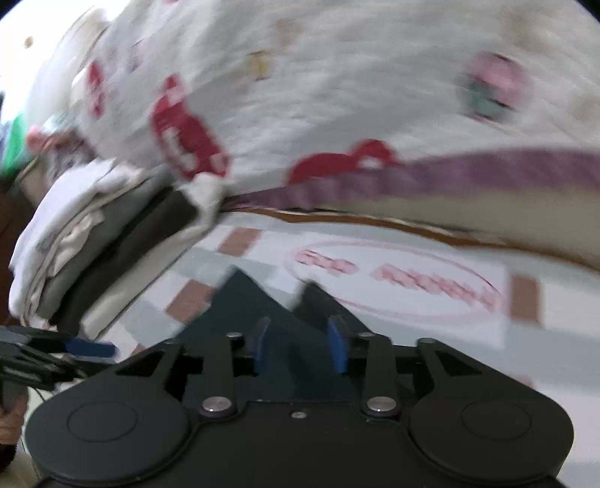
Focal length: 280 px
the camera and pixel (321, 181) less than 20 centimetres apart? no
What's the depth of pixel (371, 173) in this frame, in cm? The camera is 32.3 centimetres from pixel (371, 173).
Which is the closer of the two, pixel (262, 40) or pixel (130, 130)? It's pixel (262, 40).
